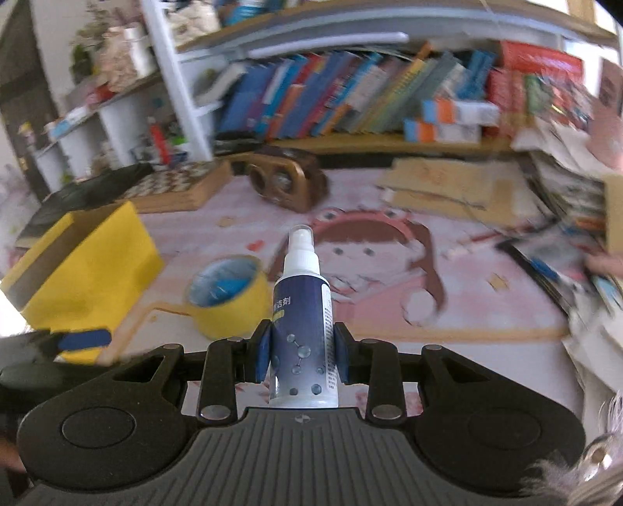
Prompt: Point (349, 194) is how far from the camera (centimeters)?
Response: About 44.8 centimeters from the camera.

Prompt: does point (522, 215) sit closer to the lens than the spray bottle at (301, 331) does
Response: Nope.

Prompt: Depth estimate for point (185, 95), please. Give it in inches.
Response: Around 20.6 inches.

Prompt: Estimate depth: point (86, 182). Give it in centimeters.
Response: Somewhere near 85.9 centimeters.

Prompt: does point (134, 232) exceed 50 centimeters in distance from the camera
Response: Nope.

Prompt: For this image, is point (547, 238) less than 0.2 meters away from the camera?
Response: Nope.

